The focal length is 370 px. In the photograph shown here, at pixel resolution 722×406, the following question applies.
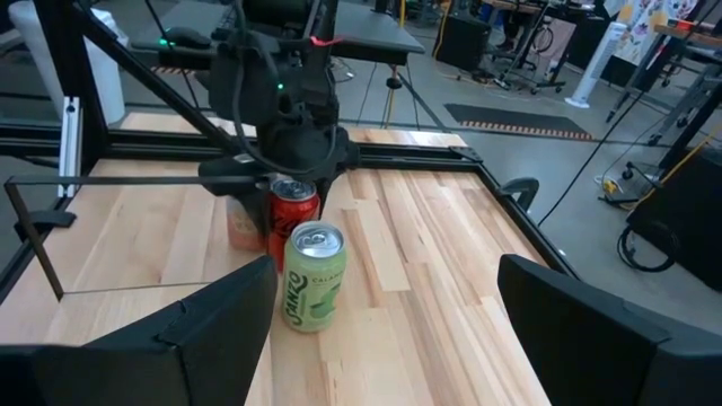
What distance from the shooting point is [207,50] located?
3.199 ft

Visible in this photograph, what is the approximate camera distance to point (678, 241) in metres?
1.997

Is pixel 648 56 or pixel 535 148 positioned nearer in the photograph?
pixel 535 148

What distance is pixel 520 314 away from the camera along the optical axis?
3.73 inches

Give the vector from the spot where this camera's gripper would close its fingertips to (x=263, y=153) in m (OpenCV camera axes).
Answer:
(-0.109, -0.072, 0.267)

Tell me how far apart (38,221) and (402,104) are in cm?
318.8

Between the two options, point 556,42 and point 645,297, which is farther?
point 556,42

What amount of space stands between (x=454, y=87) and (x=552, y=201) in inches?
81.97

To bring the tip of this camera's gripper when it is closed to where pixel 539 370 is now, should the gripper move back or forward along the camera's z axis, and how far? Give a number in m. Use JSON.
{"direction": "back", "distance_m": 0.021}

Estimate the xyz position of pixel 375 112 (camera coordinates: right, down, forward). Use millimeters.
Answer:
(138, -796, 3096)

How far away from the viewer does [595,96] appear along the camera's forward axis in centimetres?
478.4

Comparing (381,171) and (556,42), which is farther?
(556,42)

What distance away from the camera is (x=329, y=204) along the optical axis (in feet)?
2.035

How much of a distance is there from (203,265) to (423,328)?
0.962 ft

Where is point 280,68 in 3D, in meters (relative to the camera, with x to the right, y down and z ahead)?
(-0.069, -0.121, 0.320)

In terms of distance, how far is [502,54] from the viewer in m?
4.728

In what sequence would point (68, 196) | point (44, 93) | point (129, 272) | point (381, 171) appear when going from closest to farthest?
point (129, 272) < point (68, 196) < point (381, 171) < point (44, 93)

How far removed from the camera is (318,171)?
381mm

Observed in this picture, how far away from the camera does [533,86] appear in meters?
4.485

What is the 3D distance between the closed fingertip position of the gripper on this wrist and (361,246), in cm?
44.6

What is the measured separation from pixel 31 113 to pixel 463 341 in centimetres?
315.6

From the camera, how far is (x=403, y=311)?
470 millimetres

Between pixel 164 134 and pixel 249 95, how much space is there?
462 millimetres

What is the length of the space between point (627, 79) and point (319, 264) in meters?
5.862

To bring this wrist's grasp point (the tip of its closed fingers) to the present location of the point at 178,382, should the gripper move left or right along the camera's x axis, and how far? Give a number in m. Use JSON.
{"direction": "left", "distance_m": 0.040}

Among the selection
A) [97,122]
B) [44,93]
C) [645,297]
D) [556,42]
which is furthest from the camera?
[556,42]

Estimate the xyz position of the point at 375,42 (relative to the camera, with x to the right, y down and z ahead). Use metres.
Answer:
(0.047, -0.468, 1.040)
